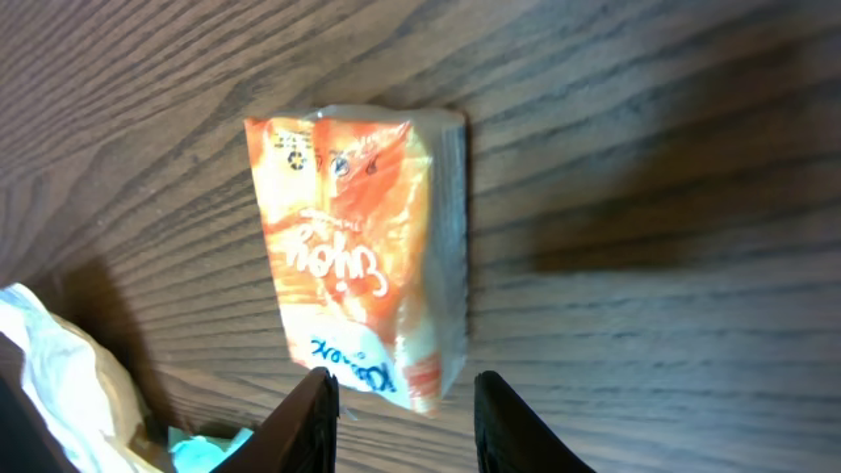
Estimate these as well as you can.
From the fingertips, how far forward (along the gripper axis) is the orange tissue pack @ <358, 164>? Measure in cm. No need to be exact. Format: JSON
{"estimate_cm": 2}
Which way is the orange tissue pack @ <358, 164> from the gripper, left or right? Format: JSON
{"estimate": "left"}
